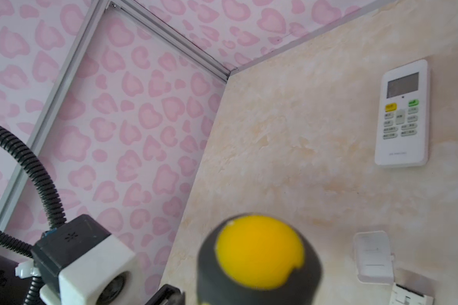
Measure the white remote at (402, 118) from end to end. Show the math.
True size ≈ 13.2 cm
Opposite edges: (401, 166), (404, 65)
Size in the image = √((404 − 401)² + (166 − 65)²) = 101 px
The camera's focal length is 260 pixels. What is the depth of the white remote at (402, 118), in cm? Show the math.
Depth = focal length × true size / size in the image = 260 × 13.2 / 101 = 34.0 cm
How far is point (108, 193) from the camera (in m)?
0.72
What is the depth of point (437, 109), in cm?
30.8
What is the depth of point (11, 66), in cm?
60.0
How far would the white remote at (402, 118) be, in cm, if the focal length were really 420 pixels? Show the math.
Depth = focal length × true size / size in the image = 420 × 13.2 / 101 = 54.9 cm
